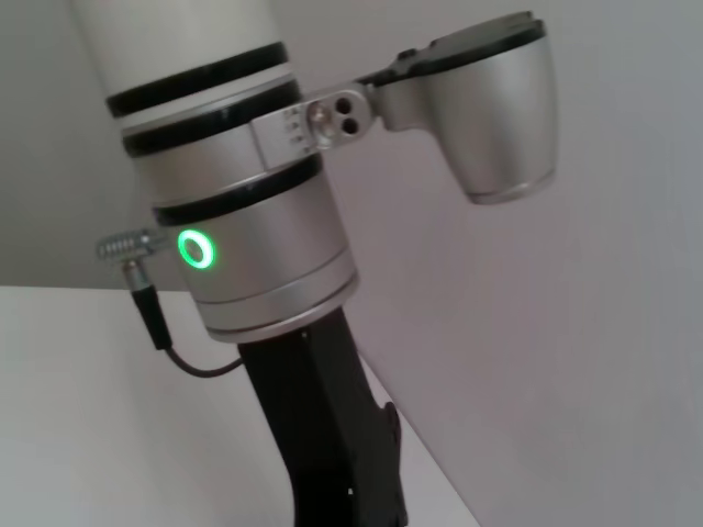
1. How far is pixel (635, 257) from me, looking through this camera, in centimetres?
45.1 cm.
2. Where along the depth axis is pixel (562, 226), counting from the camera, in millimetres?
491 mm.
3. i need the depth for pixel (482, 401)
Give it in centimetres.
56.8 cm.
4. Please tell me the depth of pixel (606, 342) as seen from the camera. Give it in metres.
0.475 m.
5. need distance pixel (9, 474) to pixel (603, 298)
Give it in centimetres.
42.4 cm.
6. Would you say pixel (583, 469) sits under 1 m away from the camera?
Yep.
